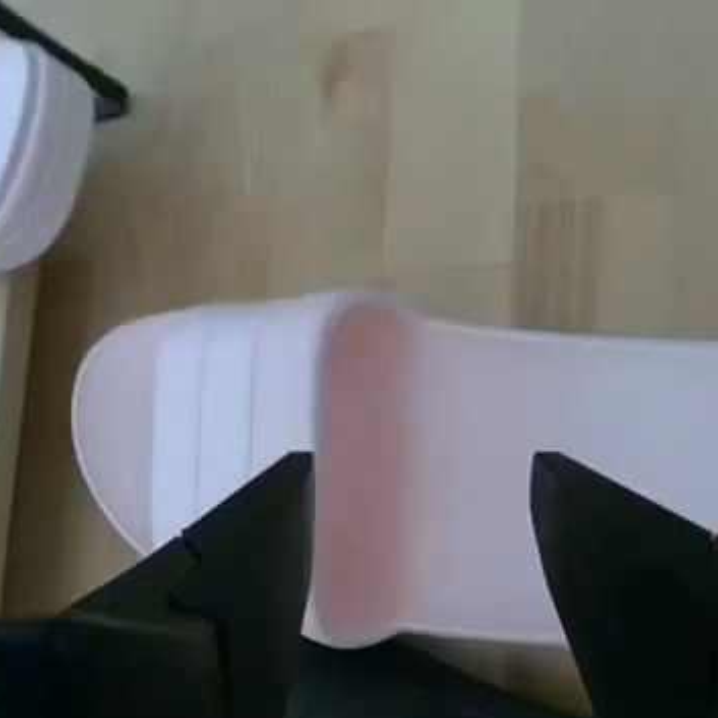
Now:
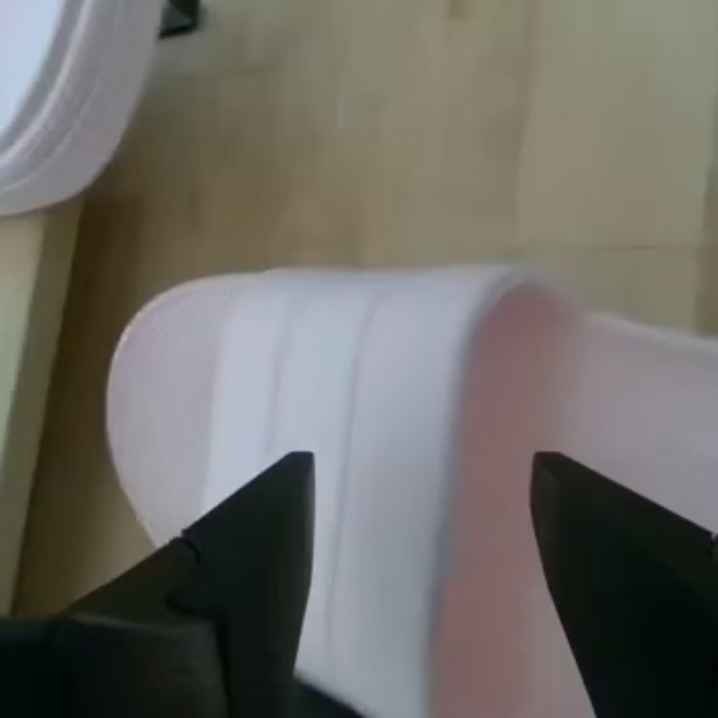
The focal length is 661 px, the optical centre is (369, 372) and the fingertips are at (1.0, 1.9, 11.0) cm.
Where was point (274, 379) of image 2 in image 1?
[196, 391]
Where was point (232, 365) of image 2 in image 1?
[166, 381]
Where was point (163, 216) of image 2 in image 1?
[107, 265]
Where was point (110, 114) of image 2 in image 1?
[62, 191]
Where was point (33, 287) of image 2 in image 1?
[3, 335]
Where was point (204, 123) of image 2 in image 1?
[137, 189]
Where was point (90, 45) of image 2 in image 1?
[44, 137]
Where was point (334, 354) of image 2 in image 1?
[235, 367]
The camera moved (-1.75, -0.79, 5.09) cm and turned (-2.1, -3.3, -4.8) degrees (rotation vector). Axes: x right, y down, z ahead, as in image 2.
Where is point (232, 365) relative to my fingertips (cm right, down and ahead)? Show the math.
In image 1: (166, 381)
Lens distortion: small
Without the rotation = (166, 381) rotated by (2.1, 3.3, 4.8) degrees = (208, 342)
Disparity in x = 208 - 232 = -24 px
Pixels from centre = 208 - 369 = -161 px
Depth = (focal length * move right - pixels from centre * move ahead) / disparity = (661 * (-1.75) - (-161) * 5.09) / (-24) = (-1156.75 - (-819.49)) / (-24) = -337.26 / (-24) = 14.1 cm
Right of the camera = (x - centre x) * depth / focal length = (232 - 369) * 14.1 / 661 = -2.9 cm
Down from the camera = (y - centre y) * depth / focal length = (365 - 372) * 14.1 / 661 = -0.1 cm
Offset = (right, down, depth) - fingertips = (-2.9, -0.1, 14.1) - (1.0, 1.9, 11.0) = (-3.9, -2.0, 3.1) cm
Would the fingertips close on that exact spot? no
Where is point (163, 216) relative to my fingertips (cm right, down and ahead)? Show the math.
In image 1: (107, 265)
Lens distortion: small
Without the rotation = (107, 265) rotated by (2.1, 3.3, 4.8) degrees = (159, 223)
Disparity in y = 223 - 216 = 7 px, too small to triangulate
Estimated depth: about 23.5 cm
Right of the camera = (x - centre x) * depth / focal length = (163 - 369) * 23.5 / 661 = -7.3 cm
Down from the camera = (y - centre y) * depth / focal length = (216 - 372) * 23.5 / 661 = -5.5 cm
Offset = (right, down, depth) - fingertips = (-7.3, -5.5, 23.5) - (1.0, 1.9, 11.0) = (-8.3, -7.4, 12.5) cm
Would the fingertips close on that exact spot? no
